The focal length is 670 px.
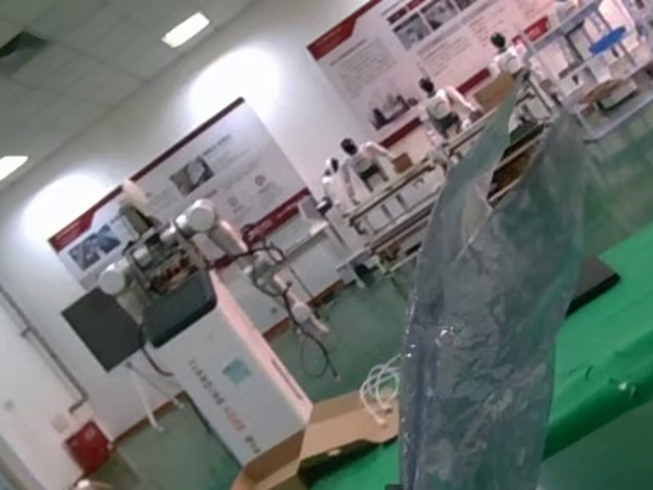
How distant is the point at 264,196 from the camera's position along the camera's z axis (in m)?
9.666

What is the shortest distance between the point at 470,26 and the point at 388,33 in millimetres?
1117

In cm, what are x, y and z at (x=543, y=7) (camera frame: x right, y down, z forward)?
(294.7, -321.6, 894.3)

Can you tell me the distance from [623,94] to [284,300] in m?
6.441

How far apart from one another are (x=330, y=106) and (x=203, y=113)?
5.962 feet

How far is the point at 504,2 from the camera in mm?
8987

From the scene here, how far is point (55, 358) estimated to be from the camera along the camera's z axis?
10.090 meters

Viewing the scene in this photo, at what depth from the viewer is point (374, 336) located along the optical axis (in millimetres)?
5992

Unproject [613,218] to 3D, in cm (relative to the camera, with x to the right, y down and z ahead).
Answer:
(192.1, -17.6, 437.2)

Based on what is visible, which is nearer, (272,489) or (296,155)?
(272,489)

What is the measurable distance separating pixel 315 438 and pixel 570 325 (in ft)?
1.911

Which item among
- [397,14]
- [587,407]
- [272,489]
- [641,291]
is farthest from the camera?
[397,14]

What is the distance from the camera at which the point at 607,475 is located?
1983 millimetres

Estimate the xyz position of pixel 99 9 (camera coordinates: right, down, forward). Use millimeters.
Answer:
(-2318, -2412, 6975)

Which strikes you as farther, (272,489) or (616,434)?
(616,434)

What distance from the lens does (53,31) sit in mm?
6785

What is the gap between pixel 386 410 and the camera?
1.440 m

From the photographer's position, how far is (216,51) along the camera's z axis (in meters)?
9.546

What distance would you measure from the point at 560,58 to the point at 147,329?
23.253 ft

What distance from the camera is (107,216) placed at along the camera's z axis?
980.7 cm

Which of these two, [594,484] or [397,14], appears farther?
[397,14]

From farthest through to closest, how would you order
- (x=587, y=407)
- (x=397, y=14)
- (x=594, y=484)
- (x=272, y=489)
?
1. (x=397, y=14)
2. (x=594, y=484)
3. (x=272, y=489)
4. (x=587, y=407)

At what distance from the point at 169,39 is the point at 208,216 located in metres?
7.005
